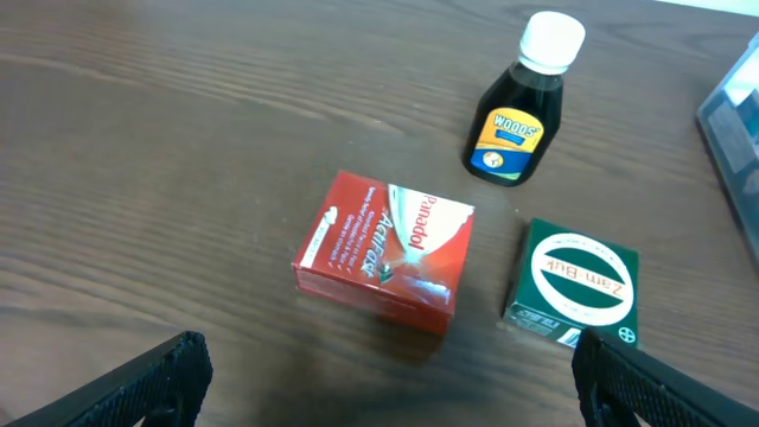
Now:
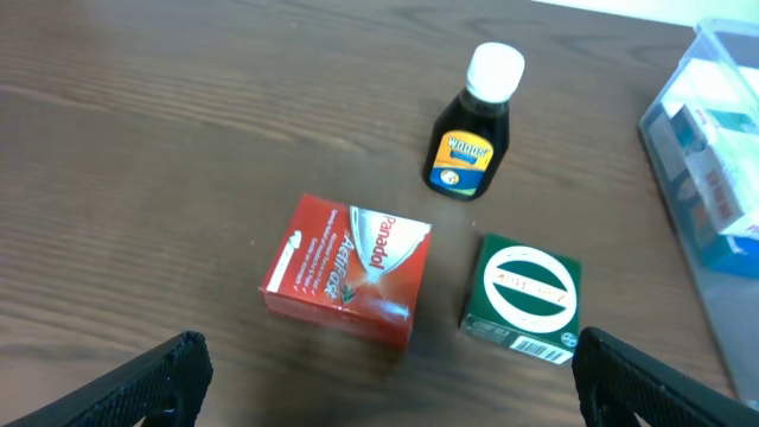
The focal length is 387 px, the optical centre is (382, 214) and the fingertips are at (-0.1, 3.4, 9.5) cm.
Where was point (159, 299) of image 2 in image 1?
[188, 272]
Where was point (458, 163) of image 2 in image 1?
[503, 143]
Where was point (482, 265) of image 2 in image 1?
[528, 251]
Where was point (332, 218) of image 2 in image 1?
[370, 196]
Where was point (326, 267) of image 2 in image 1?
[363, 244]
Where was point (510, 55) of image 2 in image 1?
[570, 23]
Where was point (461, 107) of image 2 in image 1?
[512, 81]
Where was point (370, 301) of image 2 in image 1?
[409, 283]
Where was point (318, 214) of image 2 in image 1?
[355, 190]
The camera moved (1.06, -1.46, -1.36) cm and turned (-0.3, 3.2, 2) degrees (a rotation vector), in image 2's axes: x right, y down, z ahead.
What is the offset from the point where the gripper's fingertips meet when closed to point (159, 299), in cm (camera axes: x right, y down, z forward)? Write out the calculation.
Match in image 1: (188, 272)
Lens distortion: small
Without the rotation = (188, 272) rotated by (0.3, -3.2, -2) degrees = (163, 279)
Parallax in y = 279 - 299 = -20 px
Pixels from centre = 279 - 214 = 65 px
Depth = (focal length · move down - pixels from centre · move ahead) / parallax = (387 · (-1.46) - 65 · (-1.36)) / (-20) = (-565.02 - (-88.4)) / (-20) = -476.62 / (-20) = 23.8 cm
Right of the camera ≈ -13.9 cm
Down from the camera ≈ 5.3 cm
From the fingertips = (right, down, depth) - fingertips = (-13.9, 5.3, 23.8) - (-0.1, 3.4, 9.5) = (-13.8, 1.9, 14.3) cm
Would closing now pinch that exact spot? no
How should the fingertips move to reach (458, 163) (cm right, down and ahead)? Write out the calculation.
Match in image 1: (503, 143)
Lens distortion: small
Without the rotation = (503, 143) rotated by (0.3, -3.2, -2) degrees = (477, 138)
Parallax in y = 138 - 163 = -25 px
Pixels from centre = 138 - 214 = -76 px
Depth = (focal length · move down - pixels from centre · move ahead) / parallax = (387 · (-1.46) - (-76) · (-1.36)) / (-25) = (-565.02 - 103.36) / (-25) = -668.38 / (-25) = 26.7 cm
Right of the camera = (x - centre x) · depth / focal length = (458 - 382) · 26.7 / 387 = 5.2 cm
Down from the camera = (y - centre y) · depth / focal length = (163 - 214) · 26.7 / 387 = -3.5 cm
From the fingertips = (right, down, depth) - fingertips = (5.2, -3.5, 26.7) - (-0.1, 3.4, 9.5) = (5.3, -6.9, 17.2) cm
Would closing now pinch that exact spot? no
